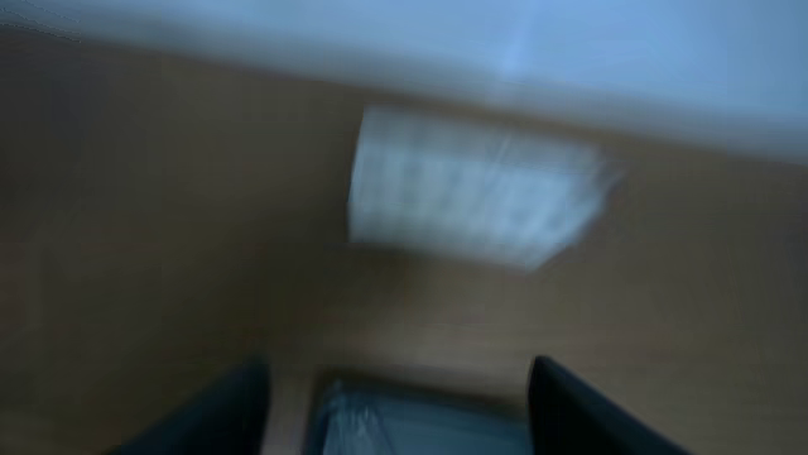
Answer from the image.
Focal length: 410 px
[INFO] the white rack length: 0.263 m
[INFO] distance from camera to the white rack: 0.420 m
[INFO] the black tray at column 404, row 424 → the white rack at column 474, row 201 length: 0.219 m
